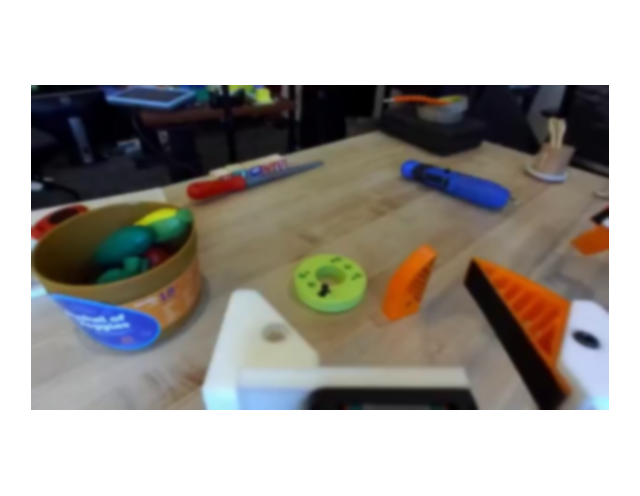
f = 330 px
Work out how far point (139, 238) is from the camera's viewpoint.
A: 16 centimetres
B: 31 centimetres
B
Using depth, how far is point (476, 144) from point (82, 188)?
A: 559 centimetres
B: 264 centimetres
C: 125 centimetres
B
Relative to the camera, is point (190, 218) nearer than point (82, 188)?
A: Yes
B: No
A
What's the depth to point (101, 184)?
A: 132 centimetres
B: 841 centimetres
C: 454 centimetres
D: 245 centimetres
D
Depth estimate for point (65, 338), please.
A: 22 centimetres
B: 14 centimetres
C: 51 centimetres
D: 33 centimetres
D
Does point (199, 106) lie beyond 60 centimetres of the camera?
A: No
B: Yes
B
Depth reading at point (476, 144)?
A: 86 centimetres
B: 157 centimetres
A
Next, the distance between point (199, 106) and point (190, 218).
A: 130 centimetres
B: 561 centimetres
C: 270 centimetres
A
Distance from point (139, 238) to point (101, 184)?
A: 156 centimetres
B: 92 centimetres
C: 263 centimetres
C
